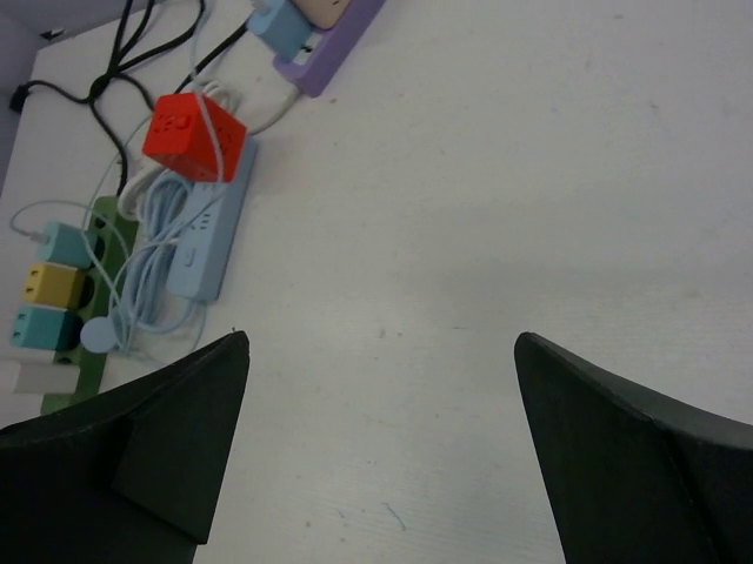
If the camera wanted to lean toward the light-blue power strip, which way would it lean, left or right?
[A] left [B] right
Answer: [A] left
If the gripper is at the image centre, which way, left or right, must it move in the image to reach the light-blue power strip?
[A] right [B] left
Answer: [B] left
To separate the purple socket block @ [312, 76] from the gripper, is it good advice to move the purple socket block @ [312, 76] toward the camera image's right?
[A] yes [B] no
Answer: [B] no
Calling sorted(objects, key=lambda o: o.y) on pixel coordinates with y pointing down, which is first, the purple socket block @ [312, 76] or the light-blue power strip?
[A] the light-blue power strip [B] the purple socket block
Answer: [B] the purple socket block
